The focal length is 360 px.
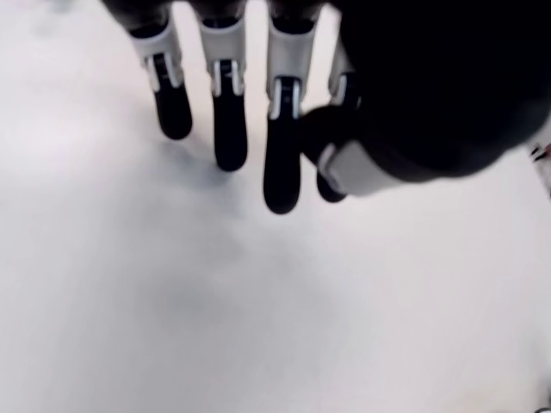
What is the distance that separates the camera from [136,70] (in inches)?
5.57

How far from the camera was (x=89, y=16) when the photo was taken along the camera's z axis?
14.1 centimetres

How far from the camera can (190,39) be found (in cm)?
17.2

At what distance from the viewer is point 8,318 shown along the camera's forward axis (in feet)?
0.26
